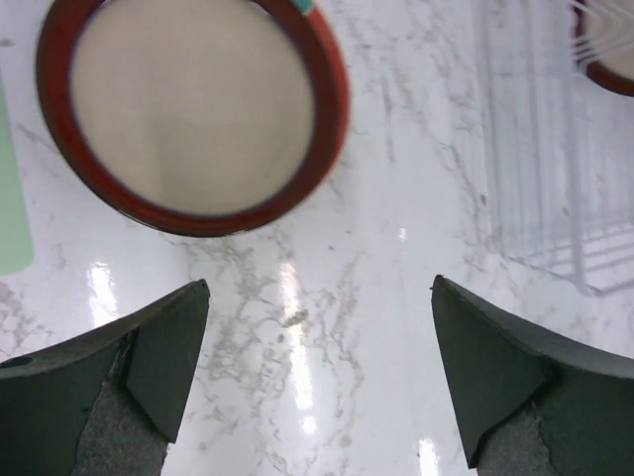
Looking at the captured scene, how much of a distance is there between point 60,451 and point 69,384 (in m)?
0.012

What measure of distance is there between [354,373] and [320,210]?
0.524ft

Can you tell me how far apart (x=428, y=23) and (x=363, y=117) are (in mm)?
123

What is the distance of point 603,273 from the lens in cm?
49.9

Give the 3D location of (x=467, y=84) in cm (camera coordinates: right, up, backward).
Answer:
(15.1, 16.1, -40.3)

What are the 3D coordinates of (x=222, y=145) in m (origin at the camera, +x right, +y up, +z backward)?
(-0.076, 0.072, -0.295)

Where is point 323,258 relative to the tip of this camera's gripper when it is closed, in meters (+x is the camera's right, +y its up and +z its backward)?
(0.002, 0.001, -0.206)

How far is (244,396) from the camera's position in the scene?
1.101 ft

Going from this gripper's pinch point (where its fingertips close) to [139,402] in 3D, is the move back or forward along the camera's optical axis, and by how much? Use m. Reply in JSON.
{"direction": "back", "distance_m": 0.056}

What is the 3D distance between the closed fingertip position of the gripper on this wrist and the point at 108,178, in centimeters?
18.2

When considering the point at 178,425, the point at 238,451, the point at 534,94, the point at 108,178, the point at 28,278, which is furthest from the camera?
the point at 534,94

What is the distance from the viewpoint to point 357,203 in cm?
36.4

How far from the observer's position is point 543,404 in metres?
0.073

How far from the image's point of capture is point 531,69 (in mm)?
434

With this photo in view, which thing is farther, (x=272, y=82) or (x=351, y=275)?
(x=351, y=275)

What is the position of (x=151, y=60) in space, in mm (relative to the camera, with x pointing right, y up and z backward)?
(-123, 128, -276)

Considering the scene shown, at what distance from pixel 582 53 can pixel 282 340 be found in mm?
453

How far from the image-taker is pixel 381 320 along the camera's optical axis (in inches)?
15.00

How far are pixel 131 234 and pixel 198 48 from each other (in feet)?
0.490

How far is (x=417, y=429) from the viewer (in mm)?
405

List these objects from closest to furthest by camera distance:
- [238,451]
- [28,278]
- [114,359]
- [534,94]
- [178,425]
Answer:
[114,359] → [178,425] → [28,278] → [238,451] → [534,94]

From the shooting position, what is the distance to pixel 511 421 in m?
0.086

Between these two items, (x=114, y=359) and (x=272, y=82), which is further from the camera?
(x=272, y=82)

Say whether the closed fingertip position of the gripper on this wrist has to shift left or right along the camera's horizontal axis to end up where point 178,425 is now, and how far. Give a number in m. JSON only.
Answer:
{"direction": "left", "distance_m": 0.042}

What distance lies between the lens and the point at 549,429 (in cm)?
7.2

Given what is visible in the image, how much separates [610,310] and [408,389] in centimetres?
31.9

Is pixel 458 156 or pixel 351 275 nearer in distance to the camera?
pixel 351 275
